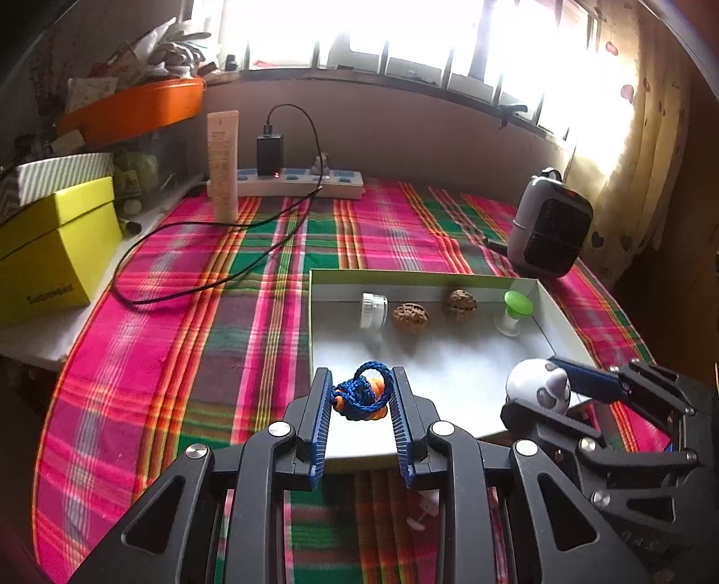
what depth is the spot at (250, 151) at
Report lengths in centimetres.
Somewhere near 46.7 centimetres.
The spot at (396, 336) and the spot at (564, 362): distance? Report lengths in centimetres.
Straight line: 13.0 centimetres.
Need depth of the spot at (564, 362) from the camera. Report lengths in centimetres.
I'd say 12.8 centimetres.
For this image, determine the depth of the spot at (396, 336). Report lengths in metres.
Around 0.221 metres.
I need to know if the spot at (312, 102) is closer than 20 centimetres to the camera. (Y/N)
N.
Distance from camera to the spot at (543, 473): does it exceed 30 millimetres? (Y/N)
Y.
